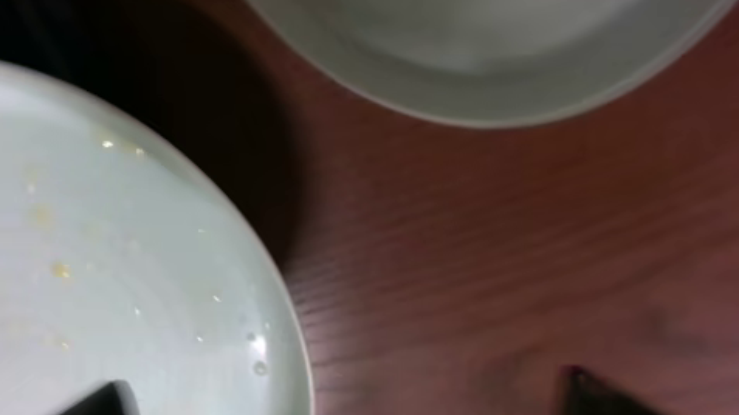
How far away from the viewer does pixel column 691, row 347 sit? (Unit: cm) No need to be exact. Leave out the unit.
24
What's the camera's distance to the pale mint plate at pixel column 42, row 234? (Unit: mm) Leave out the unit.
153
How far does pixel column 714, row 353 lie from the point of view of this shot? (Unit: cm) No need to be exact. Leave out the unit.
24
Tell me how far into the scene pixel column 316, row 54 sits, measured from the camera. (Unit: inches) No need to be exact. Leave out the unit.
6
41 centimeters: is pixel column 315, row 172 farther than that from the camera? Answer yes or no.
No
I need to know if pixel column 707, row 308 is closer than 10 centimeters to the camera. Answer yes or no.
No
